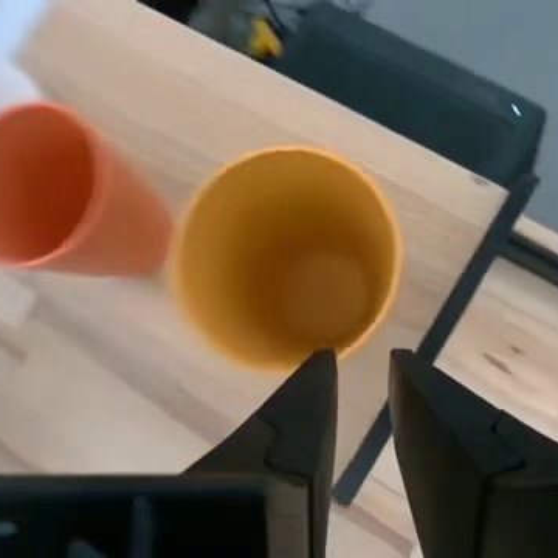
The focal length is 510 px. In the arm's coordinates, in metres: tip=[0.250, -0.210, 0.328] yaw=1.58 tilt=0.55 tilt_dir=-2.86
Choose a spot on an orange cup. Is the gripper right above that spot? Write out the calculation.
Orange cup: at (58, 211)
Going straight down, the gripper lands at: (397, 367)
Offset right in the picture: about -0.187 m
Offset up in the picture: about 0.088 m
Picture right, in the arm's axes = (cos(yaw), sin(yaw)) = (cos(1.58), sin(1.58)) = (-0.009, 1.000)
Picture up, in the arm's axes = (-sin(yaw), cos(yaw)) = (-1.000, -0.009)
Move = offset right * picture right + offset up * picture up = -0.187 * (-0.009, 1.000) + 0.088 * (-1.000, -0.009) = (-0.086, -0.188) m
Target = tip + move = (0.250, -0.210) + (-0.086, -0.188) = (0.164, -0.398) m
Length of the move = sqrt((-0.086)^2 + (-0.188)^2) = 0.207 m
Lined up (within 0.02 m)? 0.207 >= 0.02, so no
